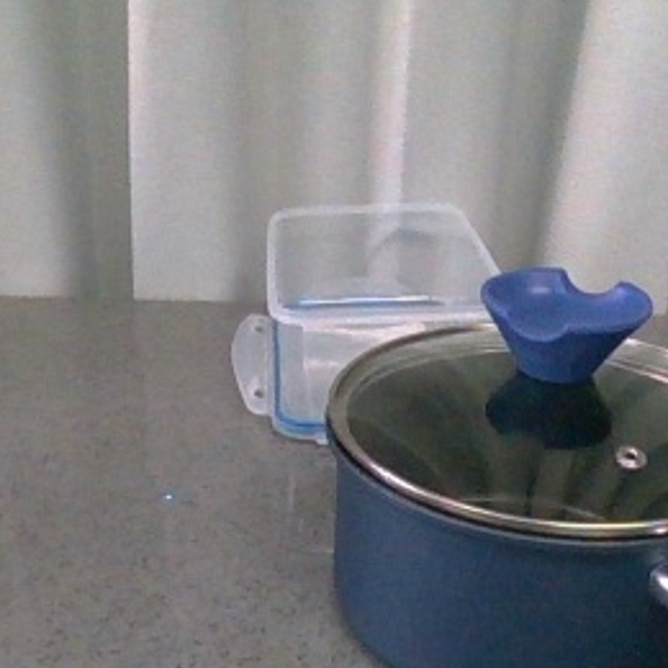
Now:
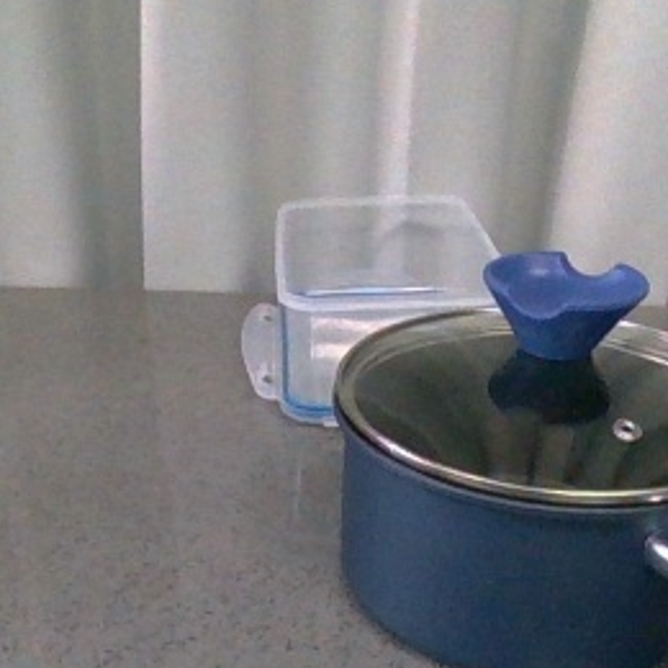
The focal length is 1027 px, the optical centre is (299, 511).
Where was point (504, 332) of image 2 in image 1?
[501, 350]
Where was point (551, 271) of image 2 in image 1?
[551, 289]
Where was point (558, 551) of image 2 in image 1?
[560, 584]
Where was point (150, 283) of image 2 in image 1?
[139, 292]
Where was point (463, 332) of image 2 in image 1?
[459, 350]
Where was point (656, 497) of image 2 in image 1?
[662, 529]
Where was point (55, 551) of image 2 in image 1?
[39, 576]
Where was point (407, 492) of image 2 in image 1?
[402, 521]
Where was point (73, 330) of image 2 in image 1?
[60, 341]
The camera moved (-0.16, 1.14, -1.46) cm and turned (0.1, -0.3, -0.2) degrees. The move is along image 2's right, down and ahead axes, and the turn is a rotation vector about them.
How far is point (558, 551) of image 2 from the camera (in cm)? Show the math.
Same point in image 1: (560, 584)
Lens distortion: small
With the camera's turn undone = (560, 584) rotated by (-0.1, 0.3, 0.2) degrees = (566, 587)
Shift in y = 587 - 551 = 36 px
Pixels from centre = 587 - 511 = 76 px
Depth = (focal length * move down - pixels from centre * move ahead) / shift = (1027 * 1.14 - 76 * (-1.46)) / 36 = (1170.78 - (-110.96)) / 36 = 1281.74 / 36 = 35.6 cm
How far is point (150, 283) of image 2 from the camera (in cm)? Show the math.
Same point in image 1: (139, 292)
Lens distortion: small
With the camera's turn undone = (139, 292) rotated by (-0.1, 0.3, 0.2) degrees = (145, 294)
Shift in y = 294 - 283 = 11 px
Pixels from centre = 294 - 511 = -217 px
Depth = (focal length * move down - pixels from centre * move ahead) / shift = (1027 * 1.14 - (-217) * (-1.46)) / 11 = (1170.78 - 316.82) / 11 = 853.96 / 11 = 77.6 cm
